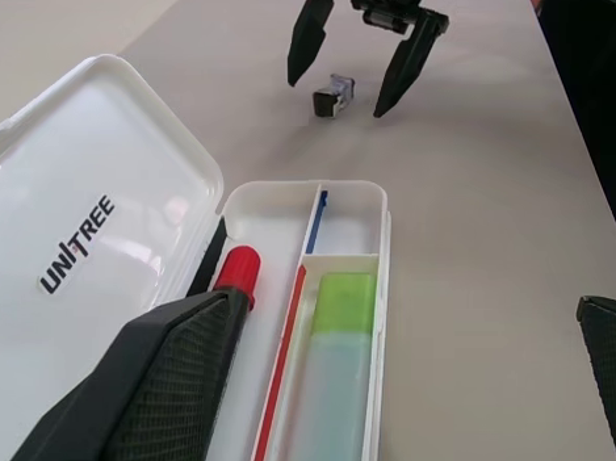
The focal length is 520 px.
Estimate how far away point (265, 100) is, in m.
0.400
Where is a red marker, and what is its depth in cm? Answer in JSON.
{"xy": [231, 280], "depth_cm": 24.5}
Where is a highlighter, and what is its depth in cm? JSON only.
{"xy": [330, 406], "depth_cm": 20.1}
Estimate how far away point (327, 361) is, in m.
0.215
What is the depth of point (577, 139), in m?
0.340
